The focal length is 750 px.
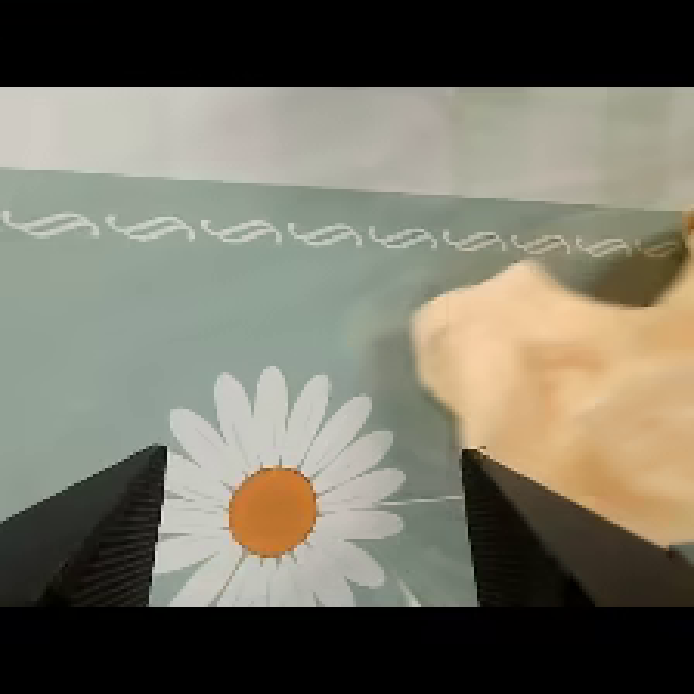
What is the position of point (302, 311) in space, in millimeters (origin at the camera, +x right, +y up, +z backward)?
(-9, 19, -302)

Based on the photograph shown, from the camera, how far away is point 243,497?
11.79 inches

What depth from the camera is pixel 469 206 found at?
1.066ft

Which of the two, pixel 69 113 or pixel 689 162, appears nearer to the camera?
pixel 69 113

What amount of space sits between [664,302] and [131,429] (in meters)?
0.248

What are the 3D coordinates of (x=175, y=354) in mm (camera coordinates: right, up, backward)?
(-57, 2, -285)

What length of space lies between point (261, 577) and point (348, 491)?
5.1 centimetres

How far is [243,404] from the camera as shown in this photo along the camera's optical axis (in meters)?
0.296

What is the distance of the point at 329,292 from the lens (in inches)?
12.03

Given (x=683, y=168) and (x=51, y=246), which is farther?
(x=683, y=168)

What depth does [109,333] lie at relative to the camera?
0.906ft

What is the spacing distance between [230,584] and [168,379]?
0.088 meters

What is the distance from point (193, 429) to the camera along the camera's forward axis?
290 millimetres

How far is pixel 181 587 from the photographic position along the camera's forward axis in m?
0.294

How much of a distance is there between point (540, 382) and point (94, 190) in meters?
0.196

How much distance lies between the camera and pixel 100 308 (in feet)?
0.900

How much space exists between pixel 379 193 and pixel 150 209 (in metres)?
0.094

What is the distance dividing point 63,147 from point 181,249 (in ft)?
0.178

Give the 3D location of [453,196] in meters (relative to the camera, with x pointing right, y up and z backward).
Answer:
(0.056, 0.070, -0.322)

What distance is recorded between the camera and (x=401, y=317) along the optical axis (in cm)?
31.8
